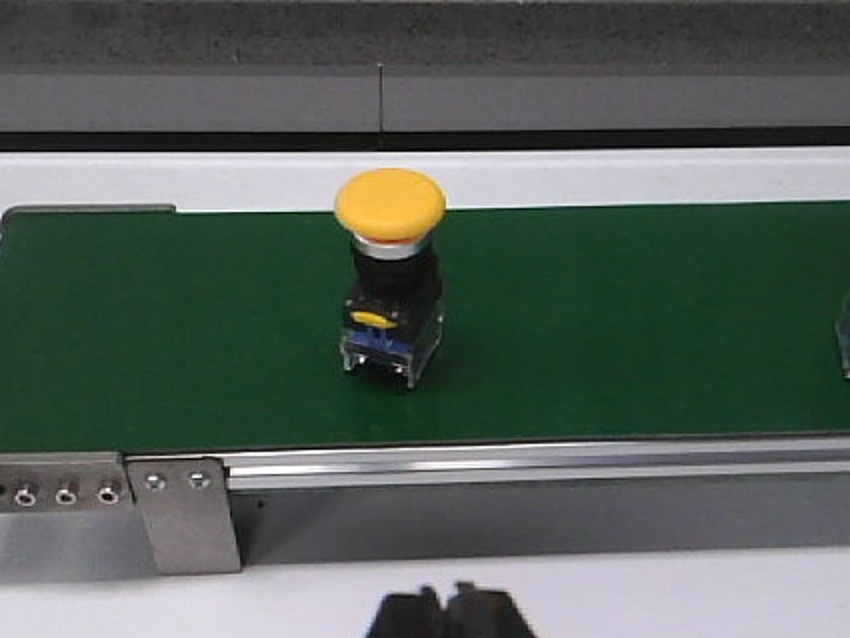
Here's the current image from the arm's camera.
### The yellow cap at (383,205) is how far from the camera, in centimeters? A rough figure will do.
33 cm

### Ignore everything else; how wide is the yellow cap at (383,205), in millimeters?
37 mm

